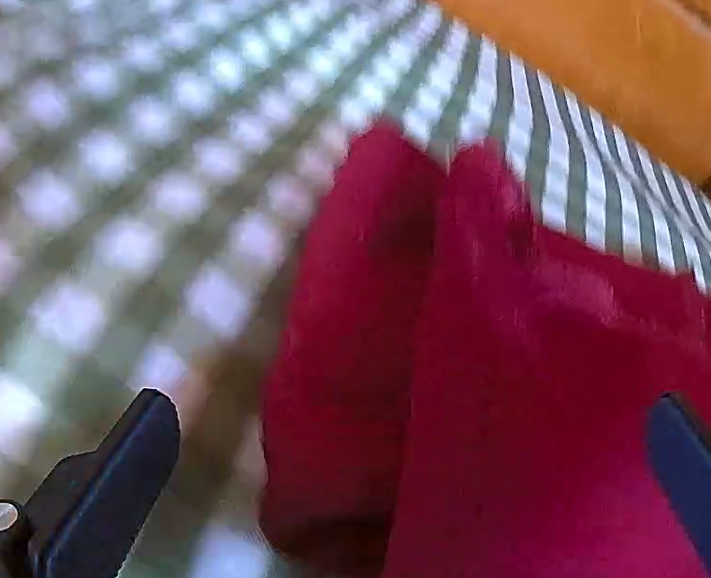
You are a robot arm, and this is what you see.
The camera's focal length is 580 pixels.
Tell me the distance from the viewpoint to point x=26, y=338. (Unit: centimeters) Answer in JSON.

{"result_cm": 11.4}

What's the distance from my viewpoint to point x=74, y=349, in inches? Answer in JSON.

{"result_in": 4.7}

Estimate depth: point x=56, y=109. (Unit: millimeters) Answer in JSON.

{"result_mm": 158}

